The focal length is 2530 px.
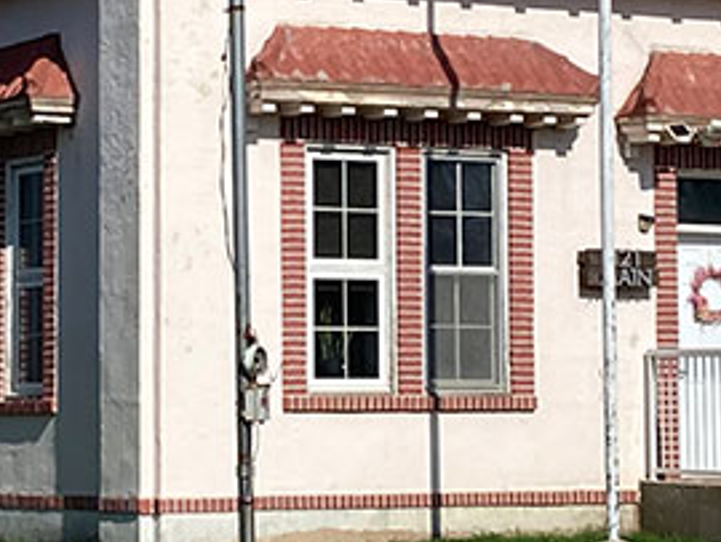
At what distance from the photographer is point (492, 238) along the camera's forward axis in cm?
2186

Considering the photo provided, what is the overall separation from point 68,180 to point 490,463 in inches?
170

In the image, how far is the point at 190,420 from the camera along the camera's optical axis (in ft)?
67.3

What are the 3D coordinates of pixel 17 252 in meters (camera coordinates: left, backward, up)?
(3.03, -22.36, 0.16)

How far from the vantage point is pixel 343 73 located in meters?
20.8

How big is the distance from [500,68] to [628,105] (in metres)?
1.41

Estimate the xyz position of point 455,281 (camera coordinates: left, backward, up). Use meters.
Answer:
(-0.81, -21.70, -0.09)

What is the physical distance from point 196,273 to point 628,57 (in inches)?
180

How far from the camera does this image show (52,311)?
21.7 meters

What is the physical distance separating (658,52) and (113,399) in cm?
585

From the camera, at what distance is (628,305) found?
73.1ft

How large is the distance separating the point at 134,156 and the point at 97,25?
132cm

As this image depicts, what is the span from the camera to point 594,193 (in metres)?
22.2

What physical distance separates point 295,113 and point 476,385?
2.90m

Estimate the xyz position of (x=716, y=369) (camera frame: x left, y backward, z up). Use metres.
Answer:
(-3.07, -21.91, -0.85)

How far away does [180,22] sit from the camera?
20567mm

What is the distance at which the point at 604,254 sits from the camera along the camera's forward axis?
2004 cm

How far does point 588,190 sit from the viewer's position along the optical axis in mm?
22206
